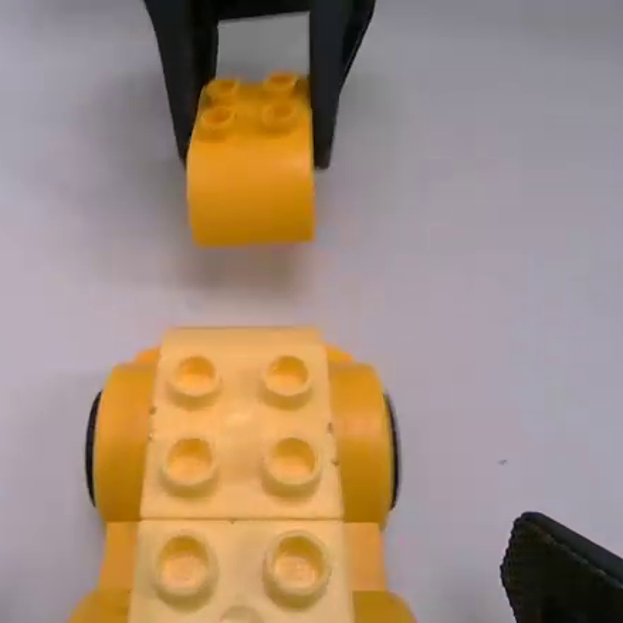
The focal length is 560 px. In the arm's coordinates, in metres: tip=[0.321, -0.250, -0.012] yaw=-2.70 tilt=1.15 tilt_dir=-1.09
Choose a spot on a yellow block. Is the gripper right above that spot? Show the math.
Yellow block: pixel (249, 152)
Where the gripper would land: (240, 547)
Offset right in the picture ≈ 0.004 m
Offset up in the picture ≈ 0.091 m
Picture right, in the arm's axes = (cos(yaw), sin(yaw)) = (cos(-2.70), sin(-2.70)) = (-0.904, -0.427)
Picture up, in the arm's axes = (-sin(yaw), cos(yaw)) = (0.427, -0.904)
Move = offset right × picture right + offset up × picture up = 0.004 × (-0.904, -0.427) + 0.091 × (0.427, -0.904) = (0.035, -0.084) m
Goal = tip + move = (0.321, -0.250) + (0.035, -0.084) = (0.356, -0.334) m
Length of the move = √(0.035² + (-0.084)²) = 0.091 m
Lined up (within 0.02 m)? 0.091 ≥ 0.02, so no
